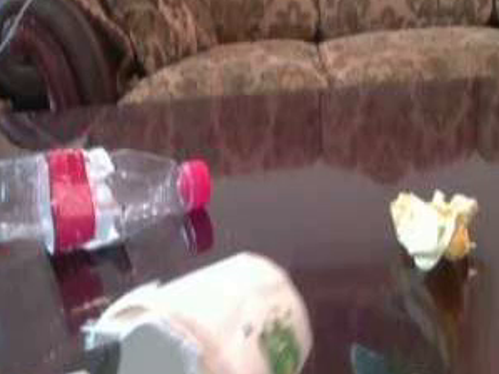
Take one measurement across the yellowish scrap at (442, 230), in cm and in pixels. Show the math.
Physical size ~ 4.6 cm
Endpoints: (394, 233), (470, 229)
Apparent size = sqrt((470 - 394)**2 + (233 - 229)**2) = 76 px
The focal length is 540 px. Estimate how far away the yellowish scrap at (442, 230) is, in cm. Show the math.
Depth = focal length * physical size / apparent size = 540 * 4.6 / 76 = 32.7 cm
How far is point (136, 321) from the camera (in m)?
0.192
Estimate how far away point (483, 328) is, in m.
0.285
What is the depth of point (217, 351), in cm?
18.9
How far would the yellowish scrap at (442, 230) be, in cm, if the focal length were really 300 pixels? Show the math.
Depth = focal length * physical size / apparent size = 300 * 4.6 / 76 = 18.2 cm
